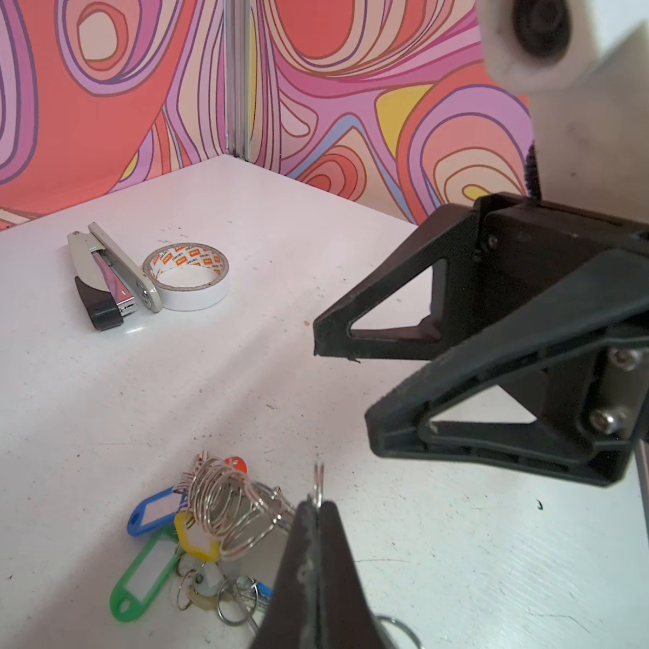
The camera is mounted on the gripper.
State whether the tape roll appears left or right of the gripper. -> Looks like left.
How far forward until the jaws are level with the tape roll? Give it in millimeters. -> Close to 357 millimetres.
